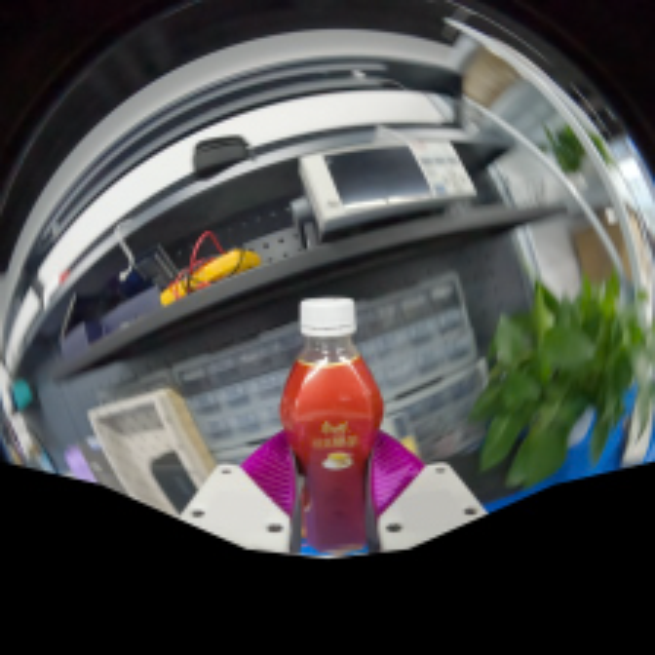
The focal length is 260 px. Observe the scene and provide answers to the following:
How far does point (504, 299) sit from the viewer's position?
0.610m

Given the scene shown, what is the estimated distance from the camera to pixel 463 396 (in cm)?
45.2

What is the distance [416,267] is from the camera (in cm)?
57.9

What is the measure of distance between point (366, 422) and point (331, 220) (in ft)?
0.690

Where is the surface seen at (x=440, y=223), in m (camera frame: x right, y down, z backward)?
(0.144, -0.133, -0.291)

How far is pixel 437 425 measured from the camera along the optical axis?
1.475ft

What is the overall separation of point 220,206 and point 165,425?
0.427 m

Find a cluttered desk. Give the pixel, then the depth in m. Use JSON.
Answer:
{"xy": [279, 250], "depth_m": 0.555}

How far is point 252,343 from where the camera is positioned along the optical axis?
0.419 m

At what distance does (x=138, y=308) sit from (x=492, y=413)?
24.22 inches

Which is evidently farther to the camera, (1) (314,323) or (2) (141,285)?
(2) (141,285)

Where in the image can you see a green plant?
(557,381)

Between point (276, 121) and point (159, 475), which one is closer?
point (159, 475)

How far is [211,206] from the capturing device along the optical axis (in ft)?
1.430

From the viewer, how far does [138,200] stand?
51.6 cm

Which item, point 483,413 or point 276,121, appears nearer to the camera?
point 483,413

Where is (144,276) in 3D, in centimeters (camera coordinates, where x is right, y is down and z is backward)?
(-38.7, -10.4, -42.4)

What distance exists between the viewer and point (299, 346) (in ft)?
1.391

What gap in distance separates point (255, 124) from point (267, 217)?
1.049ft
